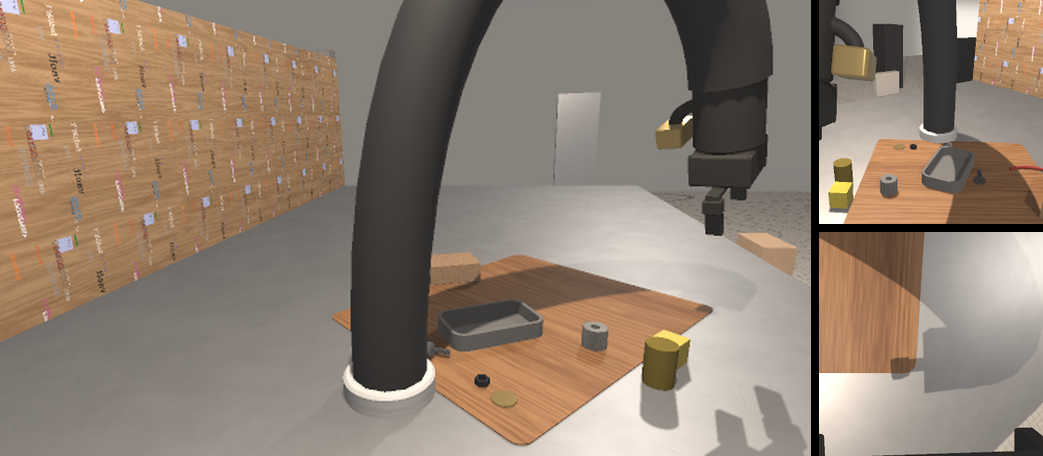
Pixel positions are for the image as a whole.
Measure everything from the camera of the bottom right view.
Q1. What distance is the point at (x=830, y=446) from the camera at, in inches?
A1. 7.9 inches

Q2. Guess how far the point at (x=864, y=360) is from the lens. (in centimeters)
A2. 20.5 centimeters

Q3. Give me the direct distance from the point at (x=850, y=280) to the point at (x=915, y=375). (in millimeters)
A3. 119 millimeters

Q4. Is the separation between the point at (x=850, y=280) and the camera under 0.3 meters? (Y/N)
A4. Y

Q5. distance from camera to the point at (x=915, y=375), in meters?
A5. 0.226 meters

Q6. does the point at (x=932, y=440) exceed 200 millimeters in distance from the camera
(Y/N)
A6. Y

